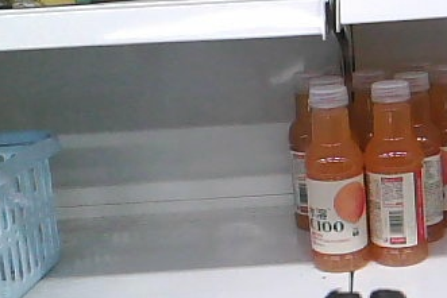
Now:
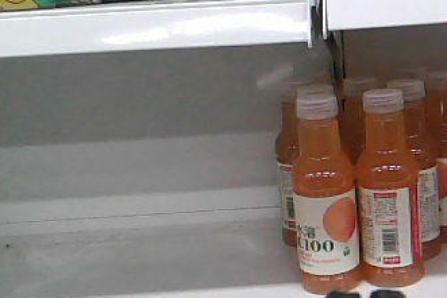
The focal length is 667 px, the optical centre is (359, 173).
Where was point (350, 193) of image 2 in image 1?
[359, 178]
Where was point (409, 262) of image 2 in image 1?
[415, 242]
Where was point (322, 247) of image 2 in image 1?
[332, 228]
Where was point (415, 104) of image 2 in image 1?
[420, 95]
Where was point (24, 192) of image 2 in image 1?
[51, 179]
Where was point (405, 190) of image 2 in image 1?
[411, 175]
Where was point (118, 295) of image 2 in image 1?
[142, 273]
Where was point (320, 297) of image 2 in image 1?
[331, 274]
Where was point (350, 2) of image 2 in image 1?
out of view
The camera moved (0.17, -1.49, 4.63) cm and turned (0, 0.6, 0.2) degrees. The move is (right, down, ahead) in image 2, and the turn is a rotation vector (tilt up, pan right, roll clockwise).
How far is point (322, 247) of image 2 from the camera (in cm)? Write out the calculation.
In image 1: (332, 228)
Lens distortion: small
With the camera's turn undone = (332, 228) rotated by (0, -0.6, -0.2) degrees = (325, 228)
Shift in y = 228 - 247 = -19 px
Pixels from centre = 228 - 173 = 55 px
Depth = (focal length · move down - pixels from centre · move ahead) / shift = (667 · (-1.49) - 55 · 4.63) / (-19) = (-993.83 - 254.65) / (-19) = -1248.48 / (-19) = 65.7 cm
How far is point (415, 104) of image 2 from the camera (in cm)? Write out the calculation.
In image 1: (420, 95)
Lens distortion: small
With the camera's turn undone = (420, 95) rotated by (0, -0.6, -0.2) degrees = (413, 95)
Shift in y = 95 - 104 = -9 px, too small to triangulate
Depth ≈ 69.0 cm
